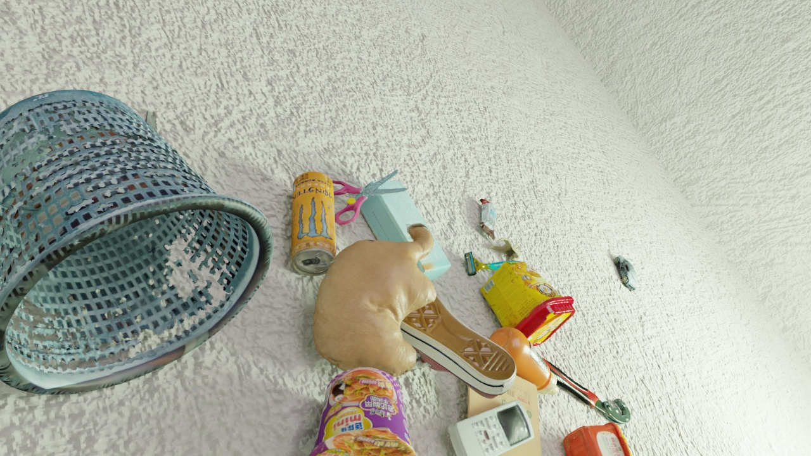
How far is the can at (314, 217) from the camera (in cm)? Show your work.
Opposite edges: (314, 171), (313, 276)
Actual size: about 14.1 cm
Apparent size = sqrt((314 - 313)^2 + (276 - 171)^2) = 105 px
Focal length: about 580 px
Depth = focal length * actual size / apparent size = 580 * 14.1 / 105 = 77.9 cm
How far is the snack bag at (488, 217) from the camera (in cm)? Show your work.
Opposite edges: (488, 200), (487, 237)
Actual size: about 7.4 cm
Apparent size = sqrt((488 - 487)^2 + (237 - 200)^2) = 37 px
Depth = focal length * actual size / apparent size = 580 * 7.4 / 37 = 116.0 cm
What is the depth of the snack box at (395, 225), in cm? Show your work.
Opposite edges: (379, 186), (435, 279)
Actual size: about 17.3 cm
Apparent size = sqrt((435 - 379)^2 + (279 - 186)^2) = 109 px
Depth = focal length * actual size / apparent size = 580 * 17.3 / 109 = 92.1 cm
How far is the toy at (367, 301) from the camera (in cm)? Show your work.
Opposite edges: (410, 228), (409, 370)
Actual size: about 17.6 cm
Apparent size = sqrt((410 - 409)^2 + (370 - 228)^2) = 142 px
Depth = focal length * actual size / apparent size = 580 * 17.6 / 142 = 71.9 cm
